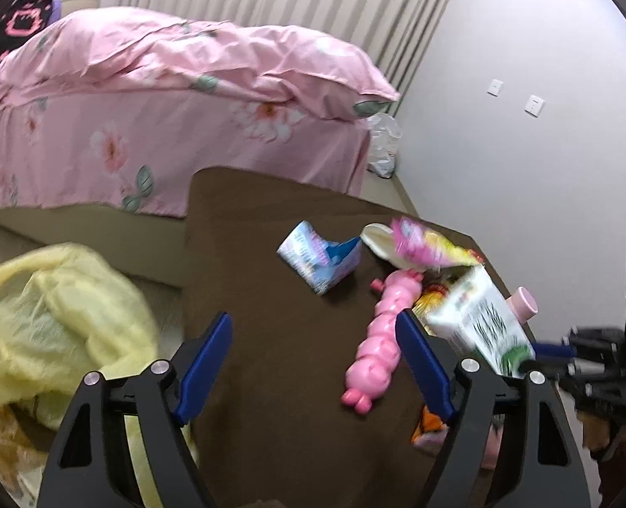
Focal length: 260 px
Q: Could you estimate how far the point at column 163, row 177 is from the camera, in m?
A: Somewhere near 0.406 m.
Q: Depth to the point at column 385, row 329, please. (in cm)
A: Approximately 18.6 cm.
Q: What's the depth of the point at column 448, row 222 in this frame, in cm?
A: Roughly 116.8 cm.
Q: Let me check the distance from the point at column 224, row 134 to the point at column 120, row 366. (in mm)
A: Roughly 372 mm.
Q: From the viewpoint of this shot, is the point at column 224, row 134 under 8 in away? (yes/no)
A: no
